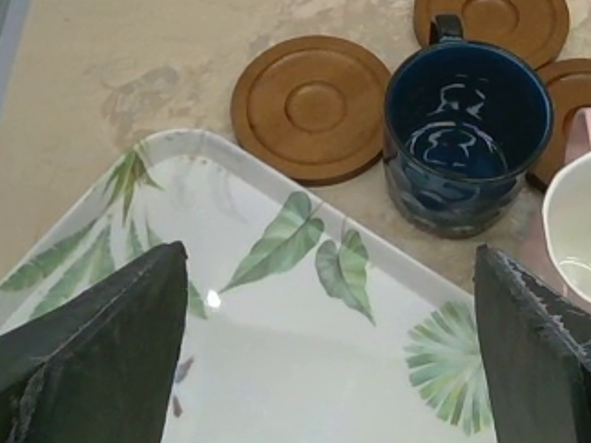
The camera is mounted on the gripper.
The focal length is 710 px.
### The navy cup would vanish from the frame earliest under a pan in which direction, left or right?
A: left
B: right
A

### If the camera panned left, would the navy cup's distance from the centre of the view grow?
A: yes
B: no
A

